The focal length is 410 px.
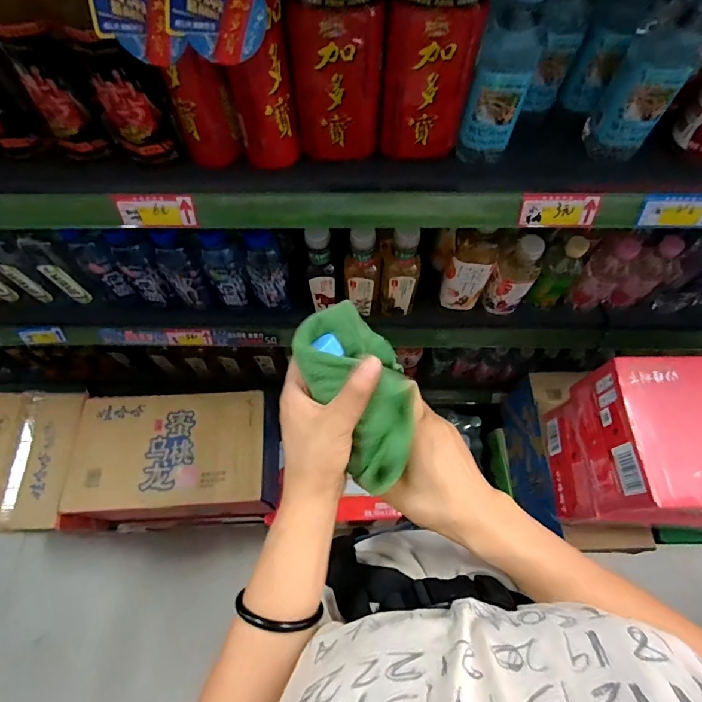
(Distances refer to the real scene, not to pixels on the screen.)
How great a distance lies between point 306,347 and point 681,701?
0.298 metres

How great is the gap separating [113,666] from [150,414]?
98.9 cm

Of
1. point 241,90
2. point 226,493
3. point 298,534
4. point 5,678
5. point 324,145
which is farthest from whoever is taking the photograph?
point 5,678

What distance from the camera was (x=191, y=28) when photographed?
32.0cm

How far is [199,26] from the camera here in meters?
0.319

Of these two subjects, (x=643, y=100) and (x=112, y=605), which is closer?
(x=643, y=100)

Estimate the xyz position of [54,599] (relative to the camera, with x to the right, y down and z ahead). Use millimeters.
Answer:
(-920, 771, 1269)

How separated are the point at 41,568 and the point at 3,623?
6.18 inches

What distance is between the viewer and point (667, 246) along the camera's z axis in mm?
662

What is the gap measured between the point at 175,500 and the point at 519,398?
77.6cm

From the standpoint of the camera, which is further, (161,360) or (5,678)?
(5,678)

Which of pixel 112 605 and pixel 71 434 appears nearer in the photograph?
pixel 71 434

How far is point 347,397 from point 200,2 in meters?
0.324

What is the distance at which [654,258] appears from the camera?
0.687 meters

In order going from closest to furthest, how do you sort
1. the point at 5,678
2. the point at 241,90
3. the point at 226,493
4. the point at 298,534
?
the point at 298,534 → the point at 241,90 → the point at 226,493 → the point at 5,678

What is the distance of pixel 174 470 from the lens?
31.31 inches

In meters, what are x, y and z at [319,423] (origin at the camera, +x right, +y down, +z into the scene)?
(-0.026, 0.057, 0.326)

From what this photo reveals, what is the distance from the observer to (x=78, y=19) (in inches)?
13.44

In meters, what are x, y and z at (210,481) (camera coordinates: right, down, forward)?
(-0.271, 0.253, 0.790)

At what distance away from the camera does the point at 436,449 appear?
34.0 centimetres

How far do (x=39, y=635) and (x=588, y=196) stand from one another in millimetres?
1754

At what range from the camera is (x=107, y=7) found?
327 millimetres

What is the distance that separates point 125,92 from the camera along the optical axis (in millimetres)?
391
